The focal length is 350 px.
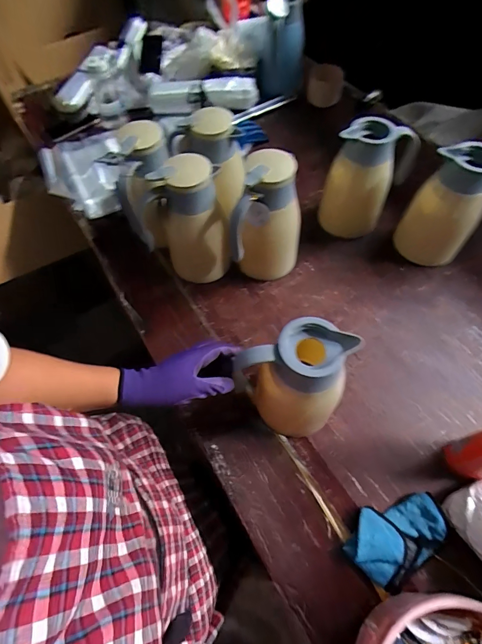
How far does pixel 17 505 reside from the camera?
187 millimetres

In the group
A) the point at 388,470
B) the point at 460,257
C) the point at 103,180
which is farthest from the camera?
the point at 103,180

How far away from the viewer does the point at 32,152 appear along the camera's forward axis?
135.3 centimetres

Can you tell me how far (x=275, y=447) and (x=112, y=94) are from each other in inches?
55.65

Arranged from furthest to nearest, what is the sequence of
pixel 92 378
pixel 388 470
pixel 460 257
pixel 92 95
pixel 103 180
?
pixel 92 95 > pixel 103 180 > pixel 460 257 > pixel 388 470 > pixel 92 378

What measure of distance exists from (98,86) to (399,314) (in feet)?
4.586

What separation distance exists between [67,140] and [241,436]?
1.207m

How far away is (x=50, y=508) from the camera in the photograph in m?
0.207

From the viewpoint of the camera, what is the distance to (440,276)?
30.93 inches

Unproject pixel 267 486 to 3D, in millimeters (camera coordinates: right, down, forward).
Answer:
(44, 277, 582)

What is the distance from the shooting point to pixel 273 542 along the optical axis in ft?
1.765

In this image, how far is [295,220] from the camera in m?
0.667

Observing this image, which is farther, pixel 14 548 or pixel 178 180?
pixel 178 180

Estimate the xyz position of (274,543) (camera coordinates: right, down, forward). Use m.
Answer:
(0.052, 0.344, 0.537)

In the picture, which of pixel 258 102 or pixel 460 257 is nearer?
pixel 460 257

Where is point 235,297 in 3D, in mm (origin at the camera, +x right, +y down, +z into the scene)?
(-12, -55, 776)

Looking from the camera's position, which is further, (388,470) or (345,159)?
(345,159)

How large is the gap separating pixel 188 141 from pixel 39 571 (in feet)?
2.468

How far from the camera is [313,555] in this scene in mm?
530

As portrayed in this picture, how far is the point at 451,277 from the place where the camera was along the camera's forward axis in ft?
2.558

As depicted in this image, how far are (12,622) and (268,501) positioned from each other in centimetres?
44.9

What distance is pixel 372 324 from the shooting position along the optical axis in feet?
2.380

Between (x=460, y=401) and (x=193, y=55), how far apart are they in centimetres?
118.9
